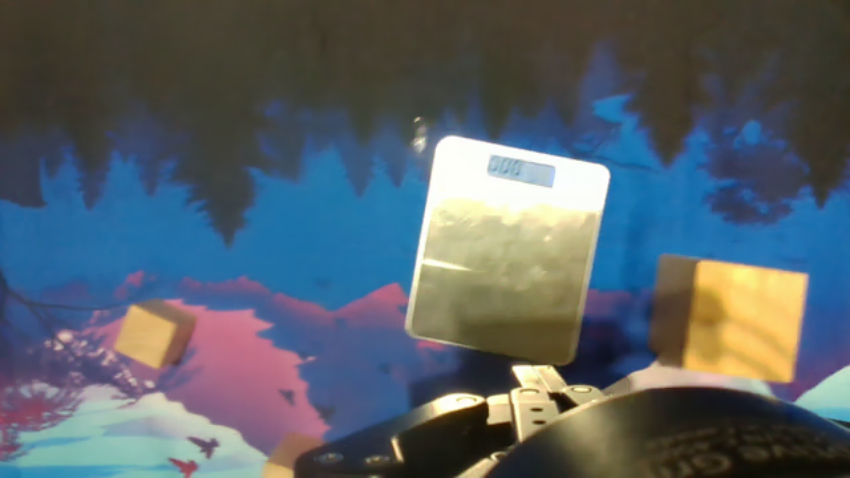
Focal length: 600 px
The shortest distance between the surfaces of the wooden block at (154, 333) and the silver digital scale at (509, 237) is 5 inches.
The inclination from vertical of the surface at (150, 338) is 85°.
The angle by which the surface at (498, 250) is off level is 1°.
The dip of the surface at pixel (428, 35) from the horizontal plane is 0°.
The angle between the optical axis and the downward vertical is 3°.
